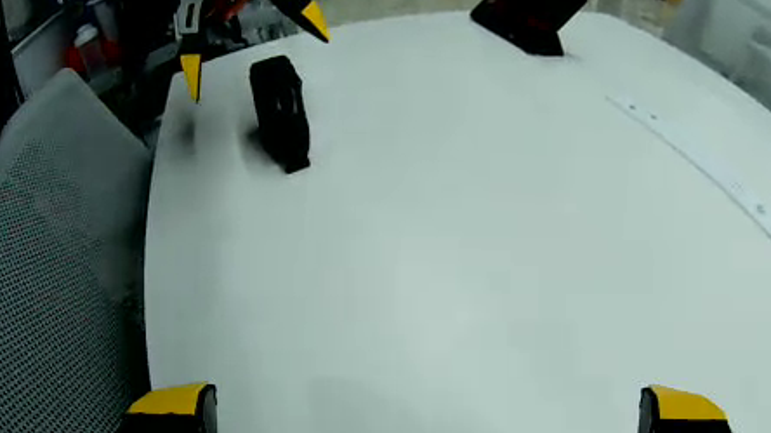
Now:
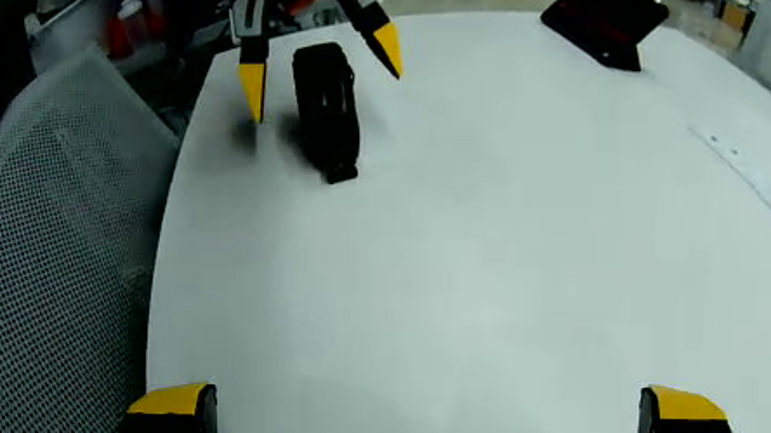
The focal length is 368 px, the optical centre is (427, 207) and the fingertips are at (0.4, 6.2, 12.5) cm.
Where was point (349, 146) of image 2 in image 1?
[301, 141]
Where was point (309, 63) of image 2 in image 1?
[264, 75]
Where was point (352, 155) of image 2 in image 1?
[304, 148]
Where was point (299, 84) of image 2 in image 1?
[256, 94]
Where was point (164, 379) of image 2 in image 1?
[163, 380]
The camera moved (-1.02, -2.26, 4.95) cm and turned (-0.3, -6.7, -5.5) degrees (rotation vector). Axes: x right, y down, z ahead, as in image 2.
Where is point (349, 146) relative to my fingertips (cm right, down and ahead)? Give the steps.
Match in image 1: (301, 141)
Lens distortion: too large to triangulate
Estimated depth ≈ 27.6 cm
Right of the camera ≈ -6.0 cm
Down from the camera ≈ -4.6 cm
From the fingertips = (right, down, depth) - fingertips = (-6.0, -4.6, 27.6) - (0.4, 6.2, 12.5) = (-6.4, -10.8, 15.1) cm
Between the fingers? no
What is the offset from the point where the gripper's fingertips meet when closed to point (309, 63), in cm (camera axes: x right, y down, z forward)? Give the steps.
Match in image 1: (264, 75)
Lens distortion: too large to triangulate
Estimated depth ≈ 25.6 cm
Right of the camera ≈ -9.0 cm
Down from the camera ≈ -11.0 cm
From the fingertips = (right, down, depth) - fingertips = (-9.0, -11.0, 25.6) - (0.4, 6.2, 12.5) = (-9.4, -17.2, 13.1) cm
Between the fingers? no
